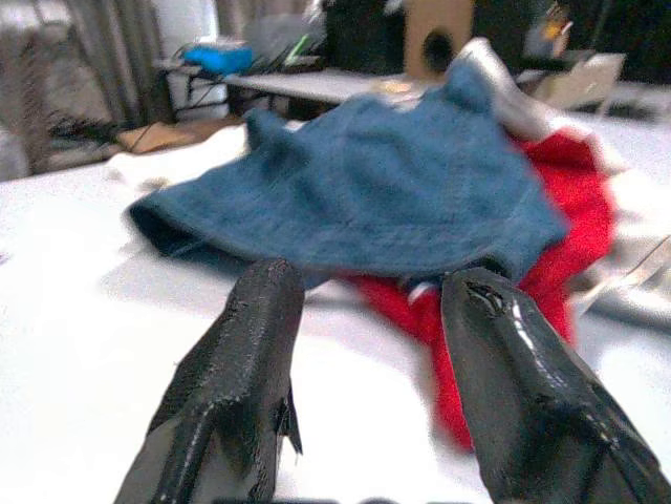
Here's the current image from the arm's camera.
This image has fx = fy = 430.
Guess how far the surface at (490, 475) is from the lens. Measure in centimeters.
Approx. 7.7 cm
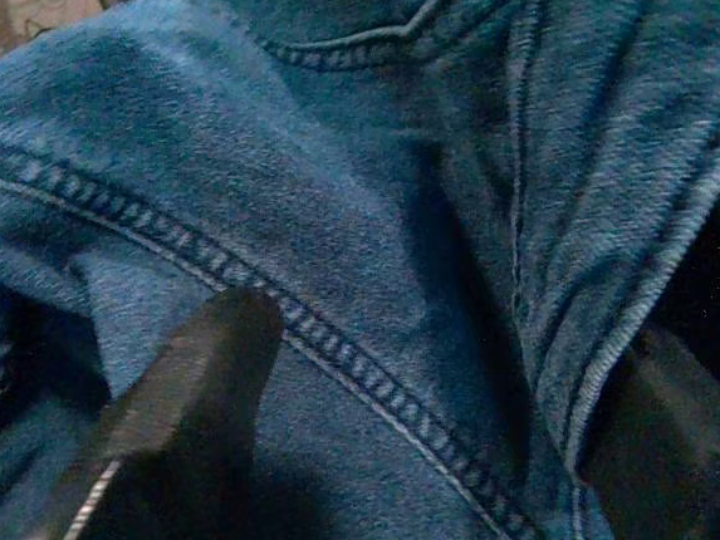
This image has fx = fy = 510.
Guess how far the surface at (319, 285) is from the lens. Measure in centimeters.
Approx. 11.3 cm
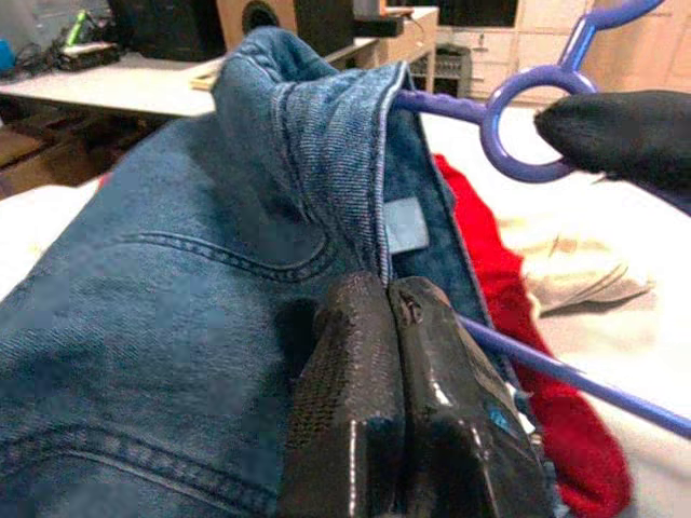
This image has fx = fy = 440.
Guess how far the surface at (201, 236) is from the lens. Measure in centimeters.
Approx. 14.4 cm
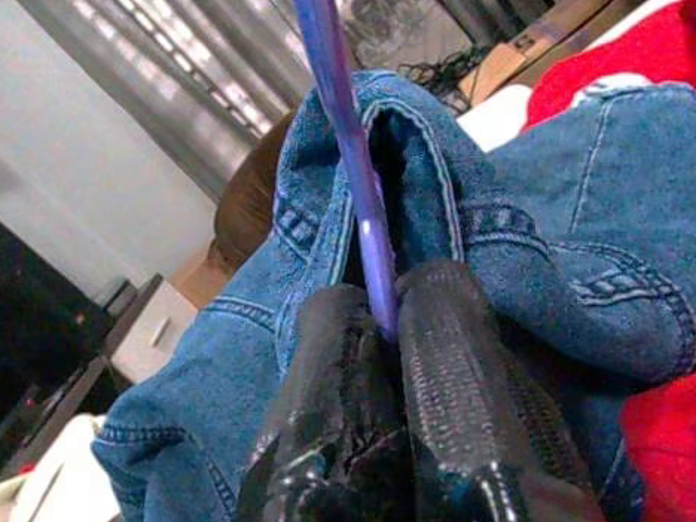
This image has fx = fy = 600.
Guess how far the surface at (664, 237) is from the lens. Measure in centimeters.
Approx. 19.1 cm
